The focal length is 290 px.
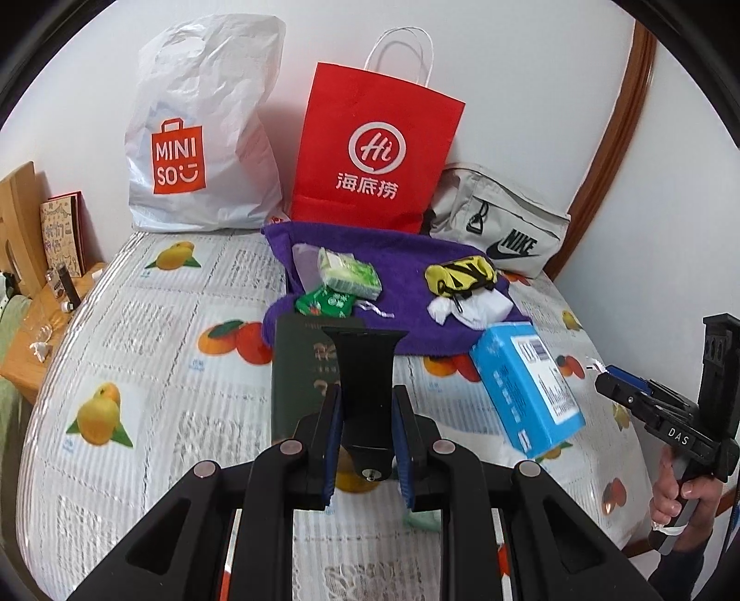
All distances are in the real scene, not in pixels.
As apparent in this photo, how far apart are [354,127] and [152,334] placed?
1.223 feet

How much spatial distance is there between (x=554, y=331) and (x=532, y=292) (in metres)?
0.109

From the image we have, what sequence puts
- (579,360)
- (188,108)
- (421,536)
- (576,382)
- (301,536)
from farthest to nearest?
(579,360), (576,382), (188,108), (421,536), (301,536)

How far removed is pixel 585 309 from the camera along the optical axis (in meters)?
0.613

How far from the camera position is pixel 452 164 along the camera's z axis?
44.1 cm

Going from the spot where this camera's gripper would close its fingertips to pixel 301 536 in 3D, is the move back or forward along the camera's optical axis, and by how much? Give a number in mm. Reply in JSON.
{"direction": "forward", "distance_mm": 32}

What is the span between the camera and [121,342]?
21.7 cm

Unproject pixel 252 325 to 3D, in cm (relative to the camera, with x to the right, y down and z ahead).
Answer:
(-12.0, 0.4, 28.5)

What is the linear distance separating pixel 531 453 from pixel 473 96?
1.989 ft

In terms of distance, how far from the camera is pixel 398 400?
0.105 m

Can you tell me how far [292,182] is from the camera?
44.3 cm

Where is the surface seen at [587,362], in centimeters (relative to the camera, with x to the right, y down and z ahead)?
(42.3, 7.8, 41.6)

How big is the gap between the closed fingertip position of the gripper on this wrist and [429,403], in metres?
0.172

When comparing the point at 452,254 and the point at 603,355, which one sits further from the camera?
the point at 603,355

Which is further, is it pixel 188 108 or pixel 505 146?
pixel 505 146

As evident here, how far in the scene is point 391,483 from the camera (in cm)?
21.3

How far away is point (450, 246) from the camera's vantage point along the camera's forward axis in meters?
0.470

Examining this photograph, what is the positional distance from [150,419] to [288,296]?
0.594 feet

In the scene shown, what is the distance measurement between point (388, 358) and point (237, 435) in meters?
0.166

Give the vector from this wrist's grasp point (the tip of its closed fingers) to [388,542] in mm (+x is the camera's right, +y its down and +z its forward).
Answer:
(19, 141, 44)

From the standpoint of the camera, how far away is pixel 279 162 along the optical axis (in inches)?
16.77

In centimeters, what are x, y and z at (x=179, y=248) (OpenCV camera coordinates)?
(-26.5, -10.3, 33.2)

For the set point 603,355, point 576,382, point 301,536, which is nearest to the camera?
point 301,536

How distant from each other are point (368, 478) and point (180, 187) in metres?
0.382

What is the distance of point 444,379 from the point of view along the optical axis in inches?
12.06

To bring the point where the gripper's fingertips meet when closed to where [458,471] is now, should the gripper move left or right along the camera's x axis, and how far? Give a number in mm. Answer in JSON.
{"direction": "right", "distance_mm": 24}

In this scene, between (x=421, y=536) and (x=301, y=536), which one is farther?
(x=421, y=536)
